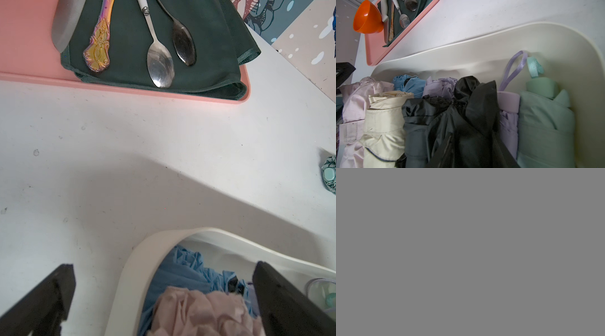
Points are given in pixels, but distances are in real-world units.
Question: Pixel (531, 86) is how far from pixel (393, 98)? A rough figure will do.
Answer: 18 centimeters

Question: How far does the camera sit from pixel (378, 73)? A rough figure will do.
Answer: 21 centimeters

Question: Is pixel (507, 7) further back in the scene than pixel (490, 152)? Return a boolean.
Answer: true

